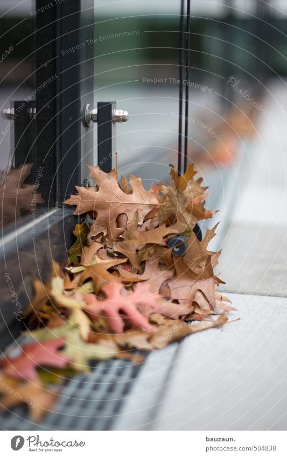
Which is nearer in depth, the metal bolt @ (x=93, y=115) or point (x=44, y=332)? point (x=44, y=332)
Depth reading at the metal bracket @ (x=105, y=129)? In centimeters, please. 115.6
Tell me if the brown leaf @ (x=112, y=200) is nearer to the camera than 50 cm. No
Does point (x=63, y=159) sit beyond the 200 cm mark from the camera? No
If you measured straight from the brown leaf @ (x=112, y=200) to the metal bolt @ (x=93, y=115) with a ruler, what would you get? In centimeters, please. 13.0
